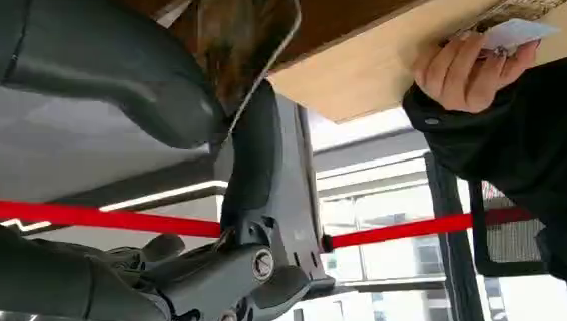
From the viewpoint of this photo, the spot at pixel 355,161 is 361.8cm away.
Of the spot at pixel 522,115 and the spot at pixel 436,71, the shallower in depth is the spot at pixel 436,71.
As the crow flies, the spot at pixel 522,115 to the spot at pixel 436,71 is 23.6cm.
In the real scene, the spot at pixel 472,294 and the spot at pixel 485,12 are separated by 320.0cm, point to point.
